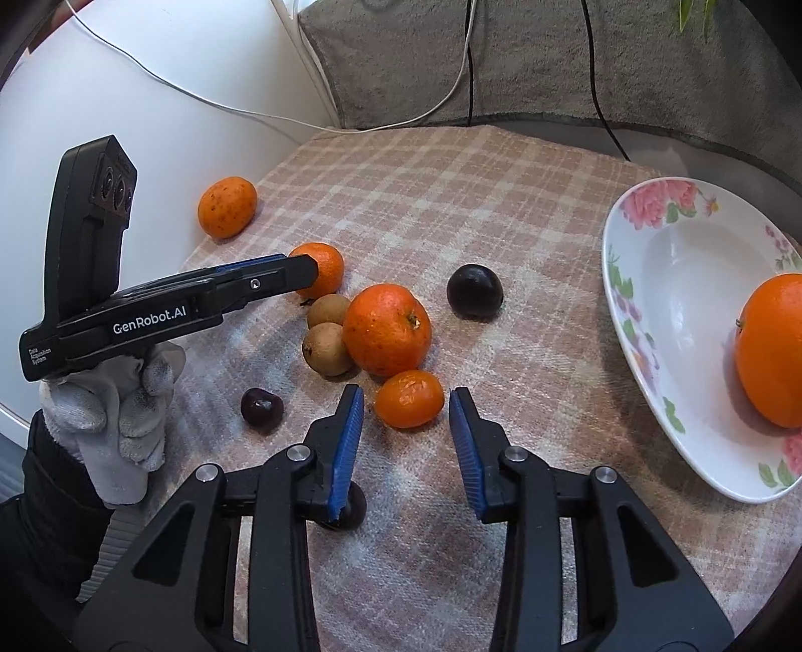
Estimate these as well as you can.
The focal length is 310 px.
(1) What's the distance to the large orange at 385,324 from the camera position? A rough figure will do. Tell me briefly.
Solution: About 5 in from the camera.
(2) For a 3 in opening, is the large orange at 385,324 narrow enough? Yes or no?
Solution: yes
